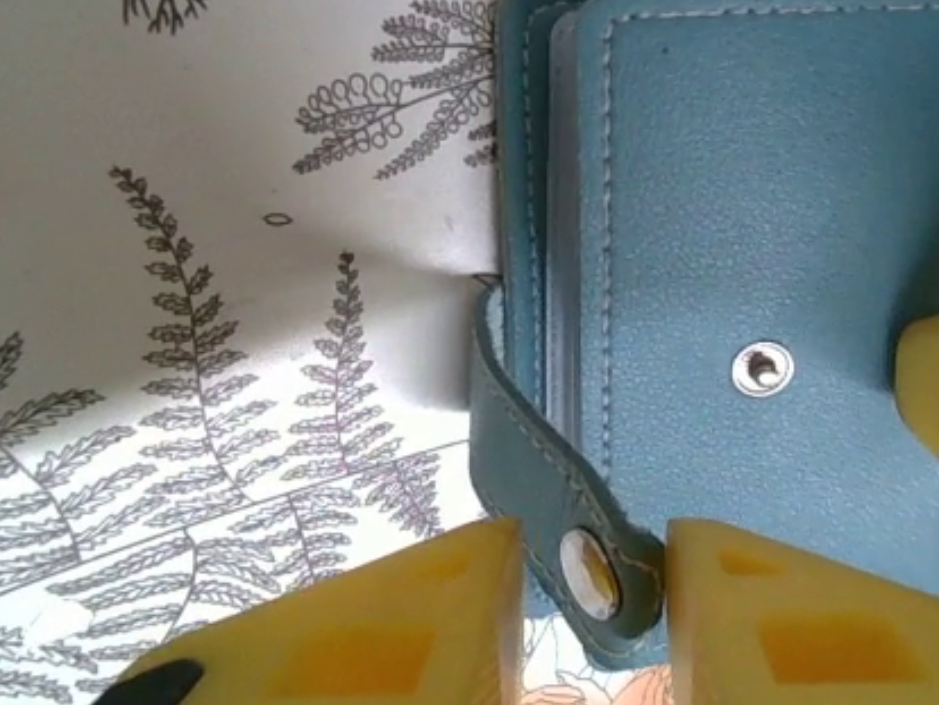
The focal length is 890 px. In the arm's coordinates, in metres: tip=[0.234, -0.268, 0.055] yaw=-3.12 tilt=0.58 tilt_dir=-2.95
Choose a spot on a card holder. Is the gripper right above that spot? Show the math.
Card holder: at (760, 166)
Where the gripper would land: (596, 557)
Gap right in the image ≈ 0.038 m
Gap up in the image ≈ 0.032 m
Image right, in the arm's axes = (cos(yaw), sin(yaw)) = (cos(-3.12), sin(-3.12)) = (-1.000, -0.022)
Image up, in the arm's axes = (-sin(yaw), cos(yaw)) = (0.022, -1.000)
Move = gap right × image right + gap up × image up = 0.038 × (-1.000, -0.022) + 0.032 × (0.022, -1.000) = (-0.037, -0.033) m
Goal = tip + move = (0.234, -0.268) + (-0.037, -0.033) = (0.197, -0.301) m
Distance to move = √((-0.037)² + (-0.033)²) = 0.050 m
Lined up (within 0.02 m)? 0.050 ≥ 0.02, so no
